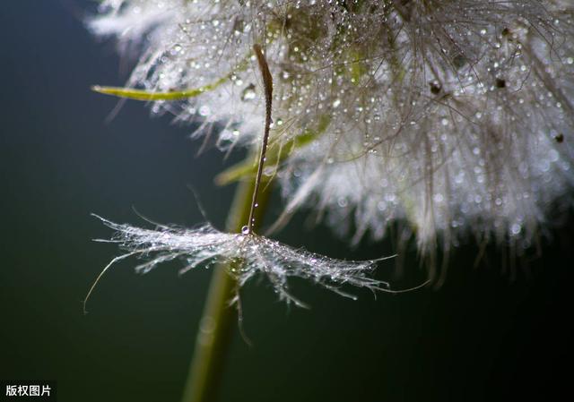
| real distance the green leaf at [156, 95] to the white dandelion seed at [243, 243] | 0.012 m |
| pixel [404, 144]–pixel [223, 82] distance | 0.014 m |
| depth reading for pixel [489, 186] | 0.070 m |
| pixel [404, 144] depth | 0.064 m |
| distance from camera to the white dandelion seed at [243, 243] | 0.055 m |
